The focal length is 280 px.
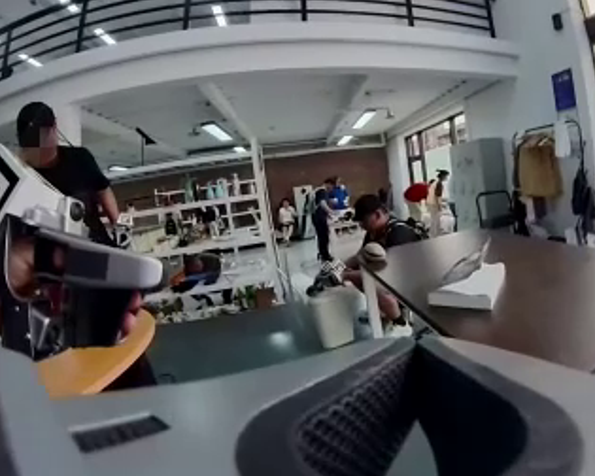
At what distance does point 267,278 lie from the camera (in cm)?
326.8

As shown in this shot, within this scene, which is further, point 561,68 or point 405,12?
point 405,12

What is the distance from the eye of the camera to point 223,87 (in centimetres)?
386.4

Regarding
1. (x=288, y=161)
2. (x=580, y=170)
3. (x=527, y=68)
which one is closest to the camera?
(x=580, y=170)

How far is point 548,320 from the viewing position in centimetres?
47.2

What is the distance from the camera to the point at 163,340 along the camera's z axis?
9.586ft

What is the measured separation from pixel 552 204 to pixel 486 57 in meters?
2.119

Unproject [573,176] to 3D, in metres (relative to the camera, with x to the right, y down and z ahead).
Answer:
(2.929, -0.625, 2.057)

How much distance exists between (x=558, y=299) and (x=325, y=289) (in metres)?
1.636

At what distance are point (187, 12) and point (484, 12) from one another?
12.739ft

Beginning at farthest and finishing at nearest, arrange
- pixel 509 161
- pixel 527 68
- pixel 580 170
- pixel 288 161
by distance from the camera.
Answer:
pixel 288 161, pixel 509 161, pixel 527 68, pixel 580 170

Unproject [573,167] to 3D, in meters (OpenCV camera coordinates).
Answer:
(2.916, -0.733, 2.033)

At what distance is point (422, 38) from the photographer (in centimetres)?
249.6

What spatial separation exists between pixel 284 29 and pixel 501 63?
8.974ft

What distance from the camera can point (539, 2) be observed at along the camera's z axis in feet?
6.008

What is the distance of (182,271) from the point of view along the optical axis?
3.674 meters

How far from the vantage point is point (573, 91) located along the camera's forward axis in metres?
1.786

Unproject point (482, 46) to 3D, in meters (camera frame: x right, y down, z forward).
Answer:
(2.065, -2.371, 2.465)

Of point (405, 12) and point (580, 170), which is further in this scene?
point (405, 12)

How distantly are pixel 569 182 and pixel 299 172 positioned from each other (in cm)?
539.0

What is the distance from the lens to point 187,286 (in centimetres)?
333.8

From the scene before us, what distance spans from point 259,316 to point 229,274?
0.699 metres

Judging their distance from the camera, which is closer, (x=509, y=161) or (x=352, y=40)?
(x=352, y=40)
